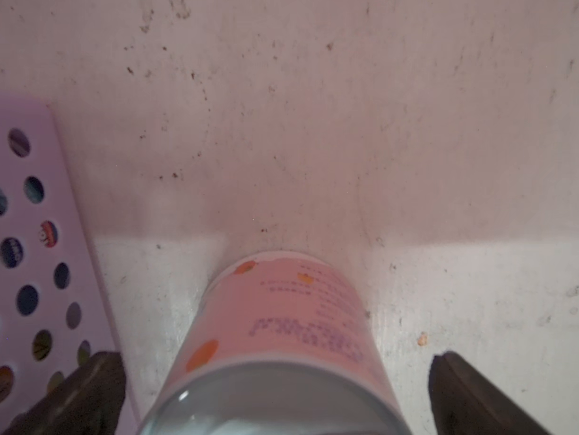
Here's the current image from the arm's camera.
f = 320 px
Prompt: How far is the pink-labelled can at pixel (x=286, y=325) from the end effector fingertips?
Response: approx. 0.8 inches

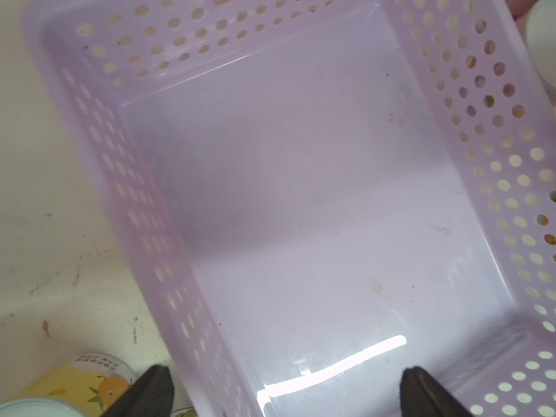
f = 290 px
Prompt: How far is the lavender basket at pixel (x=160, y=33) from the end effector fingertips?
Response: approx. 7.3 inches

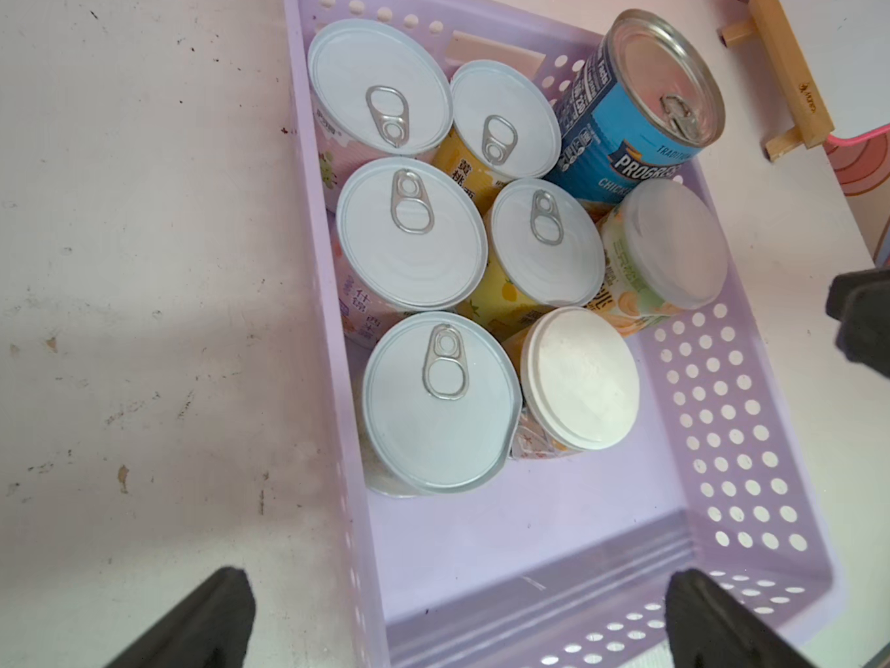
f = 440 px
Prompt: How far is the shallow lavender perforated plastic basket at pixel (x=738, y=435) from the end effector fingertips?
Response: approx. 10.0 inches

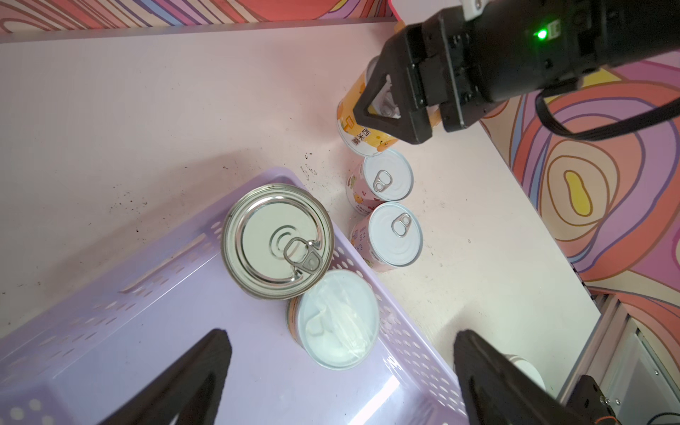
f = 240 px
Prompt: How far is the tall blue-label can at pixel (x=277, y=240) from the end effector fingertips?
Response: approx. 4.2 inches

